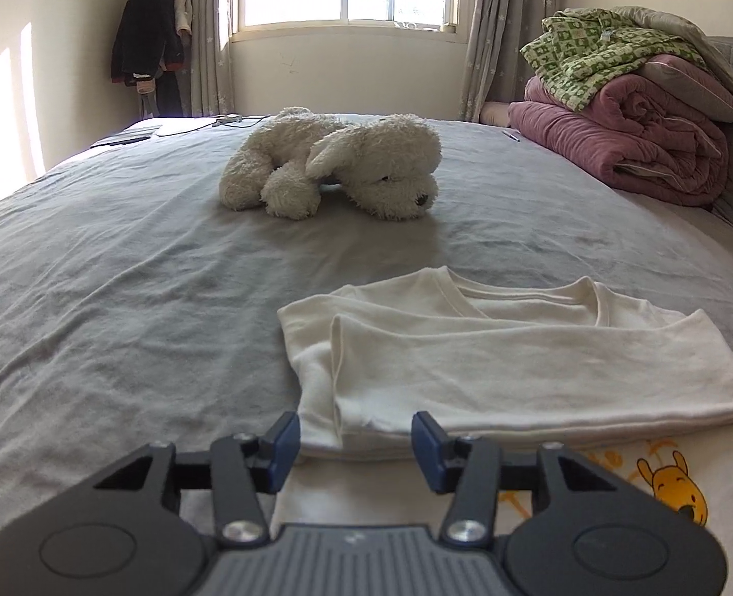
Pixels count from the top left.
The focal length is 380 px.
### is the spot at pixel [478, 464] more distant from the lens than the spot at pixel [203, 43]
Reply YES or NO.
NO.

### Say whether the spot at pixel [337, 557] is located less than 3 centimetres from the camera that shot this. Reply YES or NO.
NO.

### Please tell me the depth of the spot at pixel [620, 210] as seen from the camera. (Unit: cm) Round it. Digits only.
63

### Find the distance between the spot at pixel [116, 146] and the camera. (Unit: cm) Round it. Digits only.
88

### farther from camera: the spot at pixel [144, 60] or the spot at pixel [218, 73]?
spot at pixel [218, 73]

